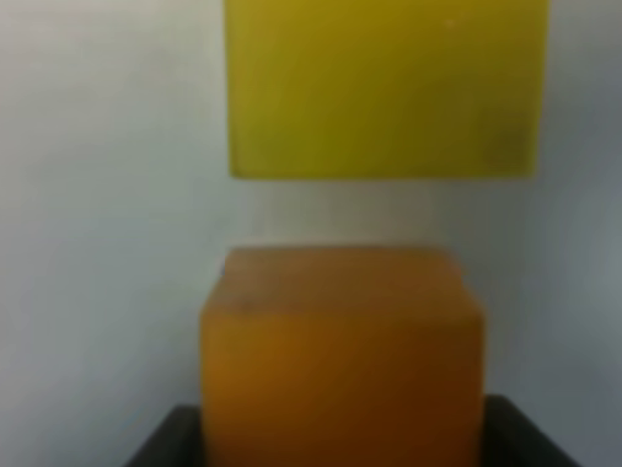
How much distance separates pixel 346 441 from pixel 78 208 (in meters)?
0.073

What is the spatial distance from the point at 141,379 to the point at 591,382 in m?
0.097

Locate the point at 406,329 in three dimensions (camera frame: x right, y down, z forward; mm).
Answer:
(14, 14, 109)

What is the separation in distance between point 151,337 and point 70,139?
43 millimetres

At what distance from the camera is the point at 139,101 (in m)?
0.144

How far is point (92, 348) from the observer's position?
0.155 metres

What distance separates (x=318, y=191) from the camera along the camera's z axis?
5.96 inches

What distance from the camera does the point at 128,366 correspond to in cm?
15.6

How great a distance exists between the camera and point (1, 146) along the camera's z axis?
0.144 meters

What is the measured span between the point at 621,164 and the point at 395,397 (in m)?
0.077

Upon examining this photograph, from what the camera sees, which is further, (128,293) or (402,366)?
(128,293)

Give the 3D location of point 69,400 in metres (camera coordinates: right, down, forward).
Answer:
(-0.051, 0.035, 0.157)

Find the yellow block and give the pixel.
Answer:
(390, 65)

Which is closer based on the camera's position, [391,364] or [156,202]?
[391,364]

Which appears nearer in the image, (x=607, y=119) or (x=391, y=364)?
(x=391, y=364)

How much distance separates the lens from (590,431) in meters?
0.104

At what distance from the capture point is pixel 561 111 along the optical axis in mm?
151

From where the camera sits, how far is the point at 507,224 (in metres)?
0.156

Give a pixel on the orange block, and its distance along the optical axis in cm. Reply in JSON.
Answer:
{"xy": [343, 377], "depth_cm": 11.1}
